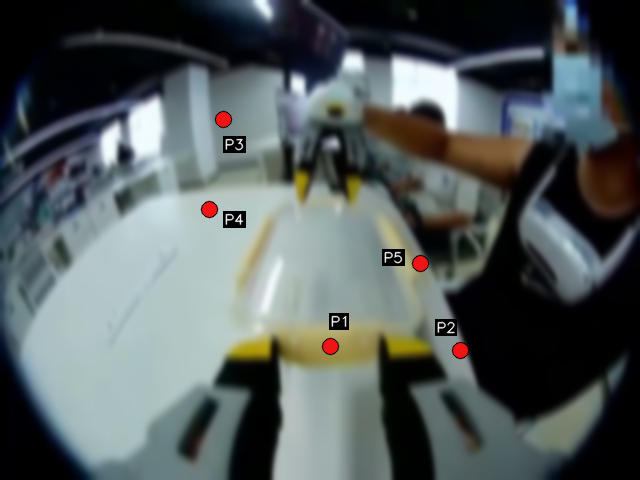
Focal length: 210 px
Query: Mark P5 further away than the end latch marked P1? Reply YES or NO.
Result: YES
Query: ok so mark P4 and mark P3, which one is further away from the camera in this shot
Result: mark P3
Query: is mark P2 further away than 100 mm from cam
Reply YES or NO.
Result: YES
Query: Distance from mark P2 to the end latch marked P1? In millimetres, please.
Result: 228 mm
